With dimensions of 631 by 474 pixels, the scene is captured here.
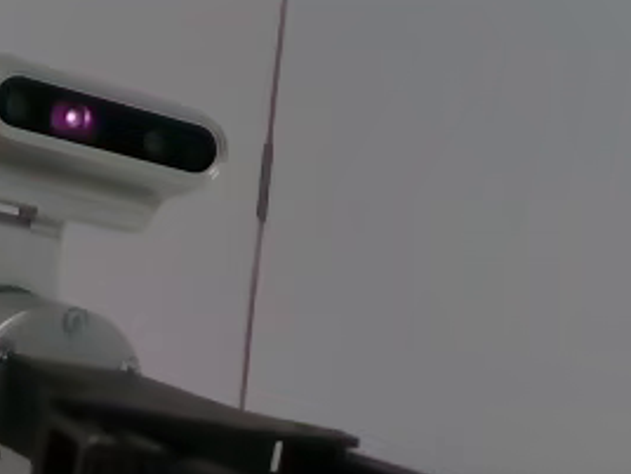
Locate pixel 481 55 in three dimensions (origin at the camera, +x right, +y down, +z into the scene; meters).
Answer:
(0.095, -0.104, 0.826)

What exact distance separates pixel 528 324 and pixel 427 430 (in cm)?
8.6

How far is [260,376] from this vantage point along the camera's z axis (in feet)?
2.727

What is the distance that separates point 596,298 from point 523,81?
137mm

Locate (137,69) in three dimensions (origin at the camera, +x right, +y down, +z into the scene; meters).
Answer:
(-0.099, -0.094, 0.789)

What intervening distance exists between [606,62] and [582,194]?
7.8cm

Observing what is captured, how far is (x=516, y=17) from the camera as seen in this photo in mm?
827

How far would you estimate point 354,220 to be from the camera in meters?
0.828

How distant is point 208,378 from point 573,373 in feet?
0.714

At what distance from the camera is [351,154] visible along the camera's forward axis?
0.821m

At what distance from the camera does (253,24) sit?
31.41 inches

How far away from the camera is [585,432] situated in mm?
875

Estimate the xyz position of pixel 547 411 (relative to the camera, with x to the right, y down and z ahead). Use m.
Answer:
(0.136, 0.103, 0.868)

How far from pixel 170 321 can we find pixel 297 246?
0.085 metres

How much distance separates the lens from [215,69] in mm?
798

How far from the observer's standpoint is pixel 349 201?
825 millimetres

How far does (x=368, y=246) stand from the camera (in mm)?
832

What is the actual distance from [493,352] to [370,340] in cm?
7.4
